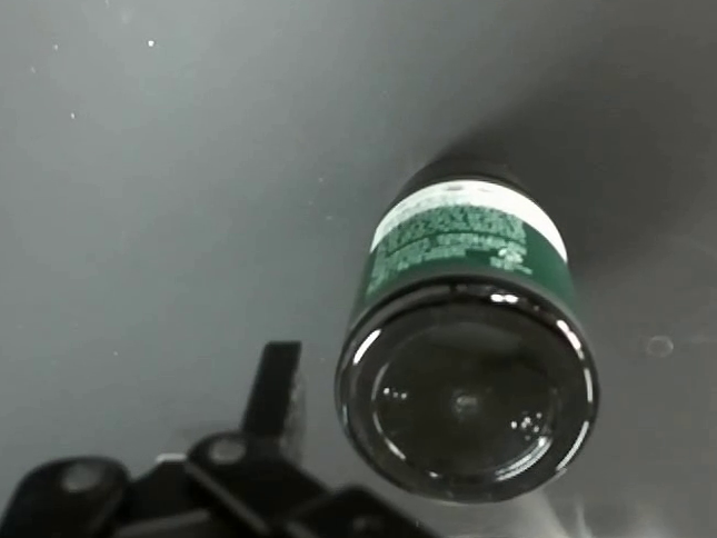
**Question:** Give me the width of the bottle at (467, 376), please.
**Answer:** Around 5.7 centimetres.

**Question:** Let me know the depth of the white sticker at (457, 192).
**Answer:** Around 22.9 centimetres.

